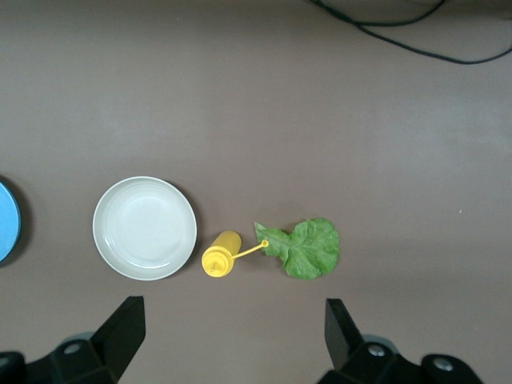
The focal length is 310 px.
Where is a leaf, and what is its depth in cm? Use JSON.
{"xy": [308, 251], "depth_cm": 58.0}
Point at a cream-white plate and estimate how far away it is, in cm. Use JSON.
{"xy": [145, 227], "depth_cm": 59.8}
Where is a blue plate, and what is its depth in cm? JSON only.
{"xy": [10, 211], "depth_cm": 58.9}
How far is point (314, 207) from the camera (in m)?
0.591
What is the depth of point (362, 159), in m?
0.581
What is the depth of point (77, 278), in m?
0.615
